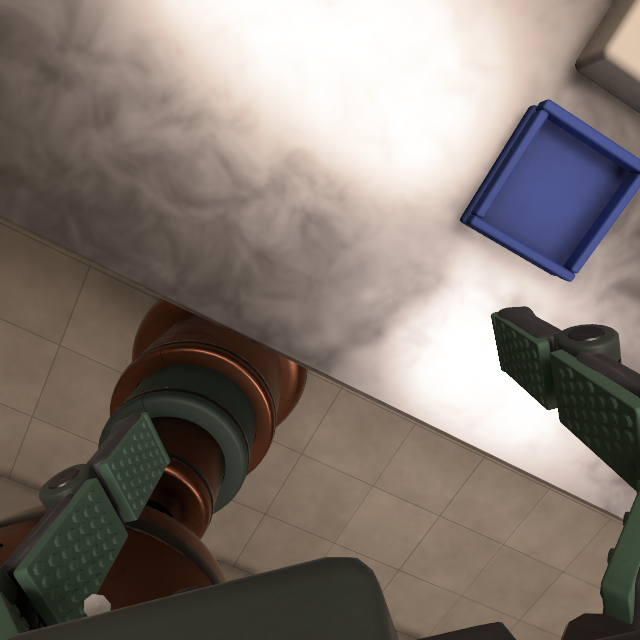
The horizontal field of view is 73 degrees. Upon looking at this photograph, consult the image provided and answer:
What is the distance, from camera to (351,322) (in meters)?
0.501

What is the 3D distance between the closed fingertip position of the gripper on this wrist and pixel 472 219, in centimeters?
32.8

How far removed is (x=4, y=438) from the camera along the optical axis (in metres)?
1.516

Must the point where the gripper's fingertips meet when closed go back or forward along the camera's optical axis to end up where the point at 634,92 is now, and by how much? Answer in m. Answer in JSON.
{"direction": "forward", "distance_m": 0.234}

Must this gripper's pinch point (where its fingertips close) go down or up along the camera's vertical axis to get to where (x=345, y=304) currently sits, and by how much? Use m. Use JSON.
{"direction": "up", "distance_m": 0.046}

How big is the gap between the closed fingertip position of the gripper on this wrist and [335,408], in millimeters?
1361

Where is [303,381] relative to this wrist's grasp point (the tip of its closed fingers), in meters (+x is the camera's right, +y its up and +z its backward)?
(-0.050, -0.156, -1.108)

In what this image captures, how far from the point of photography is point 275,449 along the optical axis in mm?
1547

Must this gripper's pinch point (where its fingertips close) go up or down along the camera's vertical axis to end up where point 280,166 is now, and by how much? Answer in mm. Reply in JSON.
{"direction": "up", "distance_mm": 188}

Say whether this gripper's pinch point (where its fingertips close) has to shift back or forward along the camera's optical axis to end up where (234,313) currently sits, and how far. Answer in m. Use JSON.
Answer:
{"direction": "forward", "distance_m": 0.325}

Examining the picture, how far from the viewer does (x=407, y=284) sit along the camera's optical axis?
488 millimetres

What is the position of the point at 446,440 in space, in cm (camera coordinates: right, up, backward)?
(45.6, -43.5, -154.7)

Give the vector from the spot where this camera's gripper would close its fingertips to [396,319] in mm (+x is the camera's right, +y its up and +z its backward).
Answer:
(88, 28, -331)

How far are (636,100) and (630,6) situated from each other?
0.083m

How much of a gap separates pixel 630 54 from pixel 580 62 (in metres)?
0.045

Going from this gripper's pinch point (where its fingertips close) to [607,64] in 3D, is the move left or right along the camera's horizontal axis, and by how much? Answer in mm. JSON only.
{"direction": "right", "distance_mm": 258}

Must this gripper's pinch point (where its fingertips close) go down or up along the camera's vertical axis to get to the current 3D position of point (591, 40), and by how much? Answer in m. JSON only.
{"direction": "up", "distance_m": 0.292}

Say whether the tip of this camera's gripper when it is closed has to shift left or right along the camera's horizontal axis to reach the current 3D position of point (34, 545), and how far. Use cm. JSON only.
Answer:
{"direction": "left", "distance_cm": 7.4}

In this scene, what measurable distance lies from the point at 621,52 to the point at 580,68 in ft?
0.145

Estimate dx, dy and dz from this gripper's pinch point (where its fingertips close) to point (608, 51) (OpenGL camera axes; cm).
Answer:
(25.1, 26.2, -20.4)
